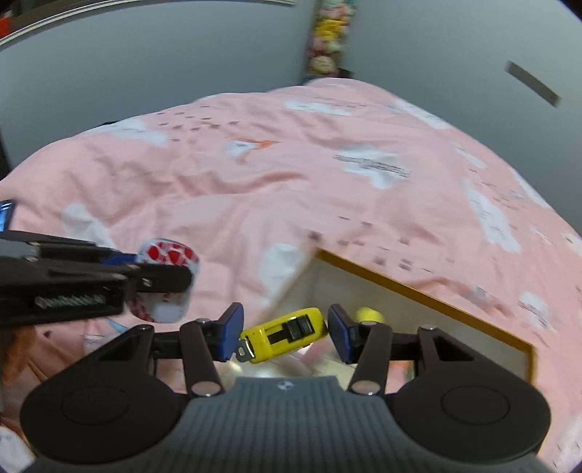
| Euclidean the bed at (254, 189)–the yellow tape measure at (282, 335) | 36.6 centimetres |
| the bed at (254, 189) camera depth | 45.9 centimetres |
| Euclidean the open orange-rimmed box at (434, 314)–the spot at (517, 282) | 39.3 centimetres |
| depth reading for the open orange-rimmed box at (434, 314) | 25.9 centimetres |
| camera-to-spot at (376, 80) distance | 171.8 centimetres |
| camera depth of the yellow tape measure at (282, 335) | 12.5 centimetres |
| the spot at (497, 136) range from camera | 135.8 centimetres |
